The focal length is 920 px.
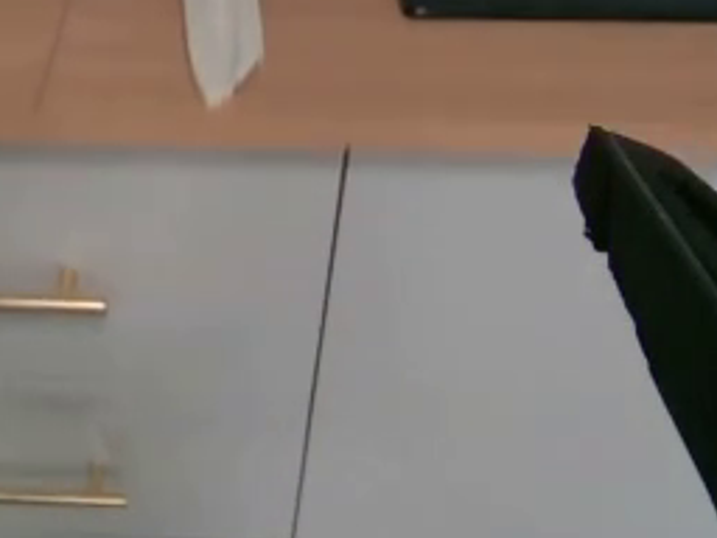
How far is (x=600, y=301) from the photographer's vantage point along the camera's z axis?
0.623 m

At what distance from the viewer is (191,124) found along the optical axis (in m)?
0.457

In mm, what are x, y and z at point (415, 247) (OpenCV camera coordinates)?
(31, -14, 567)

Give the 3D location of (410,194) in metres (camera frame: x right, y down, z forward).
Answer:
(0.026, -0.043, 0.528)

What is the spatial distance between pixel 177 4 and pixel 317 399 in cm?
30.6

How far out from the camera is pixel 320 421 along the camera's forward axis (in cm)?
71.0

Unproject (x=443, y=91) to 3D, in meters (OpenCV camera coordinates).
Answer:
(0.043, -0.095, 0.497)

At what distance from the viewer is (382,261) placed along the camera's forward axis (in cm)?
57.3

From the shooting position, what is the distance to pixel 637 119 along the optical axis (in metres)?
0.500

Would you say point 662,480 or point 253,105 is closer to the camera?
point 253,105

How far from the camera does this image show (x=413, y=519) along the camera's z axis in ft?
2.797

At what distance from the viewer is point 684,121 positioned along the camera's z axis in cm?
50.4

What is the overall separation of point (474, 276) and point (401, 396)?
0.141 metres

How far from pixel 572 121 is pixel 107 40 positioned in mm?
251

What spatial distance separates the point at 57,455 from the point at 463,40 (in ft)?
1.460

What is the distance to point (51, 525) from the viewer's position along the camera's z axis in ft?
2.623

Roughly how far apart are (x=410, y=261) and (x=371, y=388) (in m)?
0.140

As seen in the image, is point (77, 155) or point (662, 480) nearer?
point (77, 155)

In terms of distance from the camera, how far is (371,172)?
20.11 inches

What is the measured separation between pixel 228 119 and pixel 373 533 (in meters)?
0.518
